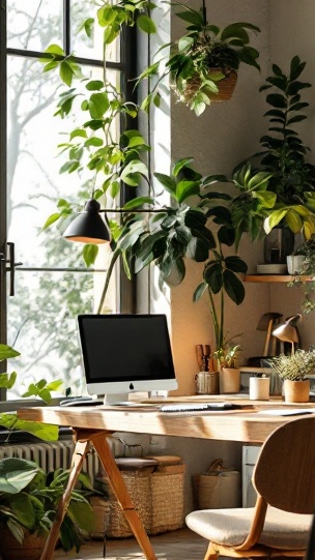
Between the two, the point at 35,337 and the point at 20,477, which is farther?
the point at 35,337

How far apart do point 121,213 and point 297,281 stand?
104 centimetres

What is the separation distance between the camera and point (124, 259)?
7.03 metres

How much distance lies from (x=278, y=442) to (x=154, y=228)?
129 inches

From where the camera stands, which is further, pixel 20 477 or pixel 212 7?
pixel 212 7

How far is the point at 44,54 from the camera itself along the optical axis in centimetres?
683

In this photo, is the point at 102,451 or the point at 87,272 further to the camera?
the point at 87,272

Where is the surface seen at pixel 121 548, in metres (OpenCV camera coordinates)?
(-0.18, 1.36, 6.62)

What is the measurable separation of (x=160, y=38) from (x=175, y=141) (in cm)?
57

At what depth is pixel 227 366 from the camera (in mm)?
7283

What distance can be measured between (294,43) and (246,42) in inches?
36.5

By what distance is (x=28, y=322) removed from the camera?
22.6 feet

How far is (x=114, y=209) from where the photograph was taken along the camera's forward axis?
676cm

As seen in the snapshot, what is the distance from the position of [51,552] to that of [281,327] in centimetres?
138

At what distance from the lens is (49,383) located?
23.0 feet

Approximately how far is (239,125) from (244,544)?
3.94 metres

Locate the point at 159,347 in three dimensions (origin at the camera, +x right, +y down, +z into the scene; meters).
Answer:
(0.01, 0.31, 5.98)

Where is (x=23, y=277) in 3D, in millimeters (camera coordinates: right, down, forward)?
(-704, -11, 6882)

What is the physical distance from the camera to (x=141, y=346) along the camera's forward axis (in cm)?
593

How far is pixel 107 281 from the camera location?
22.8 feet

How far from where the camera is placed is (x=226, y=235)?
708 cm
